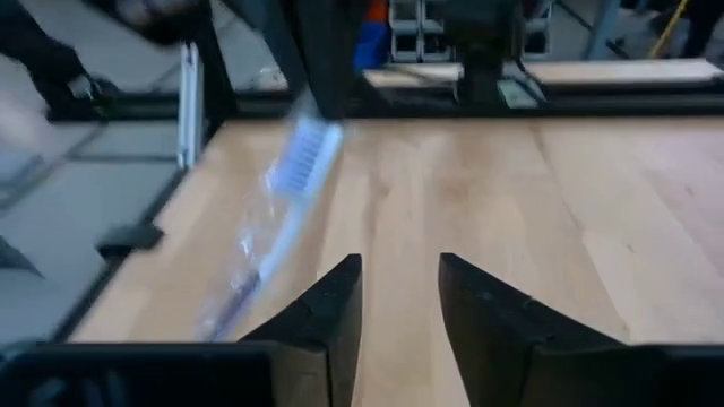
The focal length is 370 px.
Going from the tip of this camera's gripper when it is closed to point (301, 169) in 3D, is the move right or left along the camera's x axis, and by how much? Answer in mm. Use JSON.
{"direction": "left", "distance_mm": 32}

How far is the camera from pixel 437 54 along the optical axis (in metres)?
2.00

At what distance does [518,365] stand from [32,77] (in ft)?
2.21

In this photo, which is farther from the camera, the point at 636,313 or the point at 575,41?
the point at 575,41

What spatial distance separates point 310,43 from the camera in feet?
0.40

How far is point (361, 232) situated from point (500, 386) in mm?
282

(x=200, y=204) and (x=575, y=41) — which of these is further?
(x=575, y=41)

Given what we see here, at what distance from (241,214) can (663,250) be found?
0.39m

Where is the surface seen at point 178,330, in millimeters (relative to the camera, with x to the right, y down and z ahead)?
(-143, 97, 280)

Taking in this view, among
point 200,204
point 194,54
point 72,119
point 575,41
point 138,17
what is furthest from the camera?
point 575,41

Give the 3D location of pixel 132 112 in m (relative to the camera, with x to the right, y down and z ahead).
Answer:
(-0.344, -0.138, 0.539)

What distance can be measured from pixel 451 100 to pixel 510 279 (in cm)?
28.2

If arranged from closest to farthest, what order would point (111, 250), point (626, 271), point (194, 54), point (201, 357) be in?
point (201, 357), point (626, 271), point (111, 250), point (194, 54)

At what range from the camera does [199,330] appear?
0.28 meters

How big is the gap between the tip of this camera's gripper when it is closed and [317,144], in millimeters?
51

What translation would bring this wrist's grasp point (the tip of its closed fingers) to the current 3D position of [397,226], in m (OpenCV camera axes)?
(0.022, 0.002, 0.242)

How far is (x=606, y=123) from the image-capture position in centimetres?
46.3

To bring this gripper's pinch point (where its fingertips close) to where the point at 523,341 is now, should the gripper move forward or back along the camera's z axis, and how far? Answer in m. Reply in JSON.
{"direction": "back", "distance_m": 0.050}

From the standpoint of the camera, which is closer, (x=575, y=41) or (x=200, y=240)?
(x=200, y=240)

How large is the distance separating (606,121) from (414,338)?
39.8cm

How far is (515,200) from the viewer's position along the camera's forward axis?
0.37 m

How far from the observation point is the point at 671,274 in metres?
0.29

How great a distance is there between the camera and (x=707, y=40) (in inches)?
90.28

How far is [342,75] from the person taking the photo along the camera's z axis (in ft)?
0.43

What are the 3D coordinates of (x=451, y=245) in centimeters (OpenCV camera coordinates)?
(8.0, 3.7, 32.9)

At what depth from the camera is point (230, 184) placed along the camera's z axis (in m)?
0.41

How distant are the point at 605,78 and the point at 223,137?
557mm
